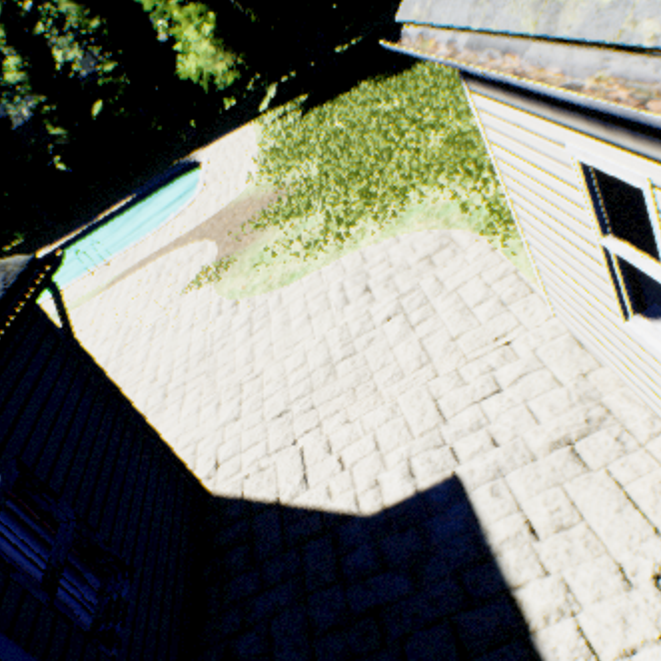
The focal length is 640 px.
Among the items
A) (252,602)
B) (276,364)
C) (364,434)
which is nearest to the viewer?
(252,602)

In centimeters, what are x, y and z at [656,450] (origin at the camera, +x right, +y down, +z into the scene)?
(268, 101, 531)

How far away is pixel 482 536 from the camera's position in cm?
541

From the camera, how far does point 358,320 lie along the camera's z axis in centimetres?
976

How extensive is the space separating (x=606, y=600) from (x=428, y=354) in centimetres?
404

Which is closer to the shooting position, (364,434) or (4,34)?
(364,434)

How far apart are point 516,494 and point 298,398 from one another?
383 centimetres

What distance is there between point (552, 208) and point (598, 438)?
2039mm

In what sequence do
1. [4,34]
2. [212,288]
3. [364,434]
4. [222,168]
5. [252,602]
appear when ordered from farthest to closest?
[4,34] → [222,168] → [212,288] → [364,434] → [252,602]

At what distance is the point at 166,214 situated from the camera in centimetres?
3226

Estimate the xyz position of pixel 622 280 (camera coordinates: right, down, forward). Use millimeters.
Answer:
(2184, -347, 4970)

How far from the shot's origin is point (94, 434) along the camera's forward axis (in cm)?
639

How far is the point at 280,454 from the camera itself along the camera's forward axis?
7894mm

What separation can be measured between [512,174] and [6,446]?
5.11 m

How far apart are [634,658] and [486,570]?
1288 mm

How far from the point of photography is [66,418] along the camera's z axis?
607cm

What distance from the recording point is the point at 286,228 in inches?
602

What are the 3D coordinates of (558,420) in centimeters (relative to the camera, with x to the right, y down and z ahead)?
(216, 88, 611)

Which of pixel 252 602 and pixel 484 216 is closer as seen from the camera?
pixel 252 602

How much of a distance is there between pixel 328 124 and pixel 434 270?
1359cm

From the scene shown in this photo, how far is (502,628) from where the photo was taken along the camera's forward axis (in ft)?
15.2

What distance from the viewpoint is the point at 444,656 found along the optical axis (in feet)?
15.3

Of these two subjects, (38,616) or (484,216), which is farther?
(484,216)
